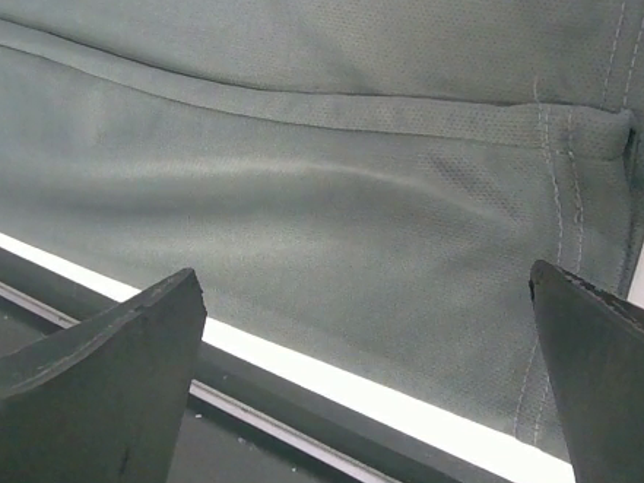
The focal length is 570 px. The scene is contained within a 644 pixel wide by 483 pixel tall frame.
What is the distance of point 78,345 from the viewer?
0.099m

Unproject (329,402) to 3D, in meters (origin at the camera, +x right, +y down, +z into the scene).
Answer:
(0.003, 0.064, 0.231)

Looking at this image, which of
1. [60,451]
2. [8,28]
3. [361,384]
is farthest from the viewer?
[8,28]

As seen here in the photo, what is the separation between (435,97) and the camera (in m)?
0.175

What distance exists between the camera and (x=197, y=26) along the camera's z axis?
0.708 feet

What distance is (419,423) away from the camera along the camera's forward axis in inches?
8.27

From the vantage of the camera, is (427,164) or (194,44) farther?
(194,44)

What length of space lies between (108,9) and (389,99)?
0.436ft

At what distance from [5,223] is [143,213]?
0.104 m

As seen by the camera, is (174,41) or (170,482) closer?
(174,41)

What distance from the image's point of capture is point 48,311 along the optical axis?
318mm

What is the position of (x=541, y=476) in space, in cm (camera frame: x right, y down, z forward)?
(7.5, 8.0, 19.1)

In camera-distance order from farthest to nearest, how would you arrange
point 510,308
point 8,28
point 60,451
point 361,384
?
point 8,28 > point 361,384 > point 510,308 > point 60,451

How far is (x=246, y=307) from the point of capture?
0.769ft

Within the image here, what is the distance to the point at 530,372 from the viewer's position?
178 millimetres

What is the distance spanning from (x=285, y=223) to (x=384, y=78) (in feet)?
0.215

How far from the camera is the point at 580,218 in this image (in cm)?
15.8

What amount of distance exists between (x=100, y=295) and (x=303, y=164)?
143 mm

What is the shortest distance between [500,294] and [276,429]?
124mm

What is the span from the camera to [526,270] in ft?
0.560

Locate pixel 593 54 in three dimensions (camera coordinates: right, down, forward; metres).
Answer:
(0.075, -0.052, 0.149)

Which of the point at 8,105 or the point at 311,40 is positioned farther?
the point at 8,105

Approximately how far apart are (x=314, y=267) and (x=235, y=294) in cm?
4.1
